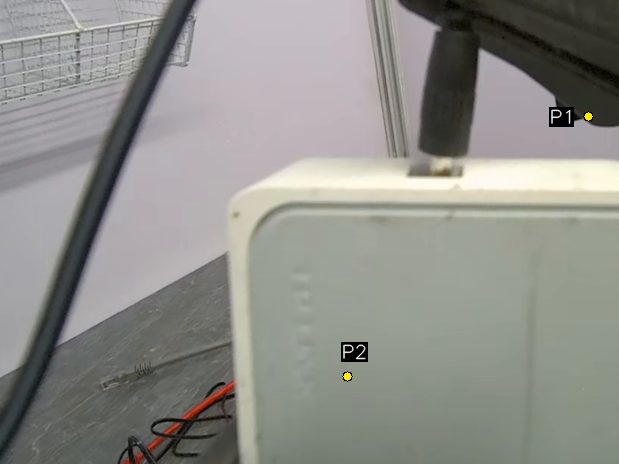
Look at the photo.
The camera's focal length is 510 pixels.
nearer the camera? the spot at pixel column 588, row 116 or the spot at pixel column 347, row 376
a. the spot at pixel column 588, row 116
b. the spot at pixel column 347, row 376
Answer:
b. the spot at pixel column 347, row 376
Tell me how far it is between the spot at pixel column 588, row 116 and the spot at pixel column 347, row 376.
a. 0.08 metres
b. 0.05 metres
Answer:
a. 0.08 metres
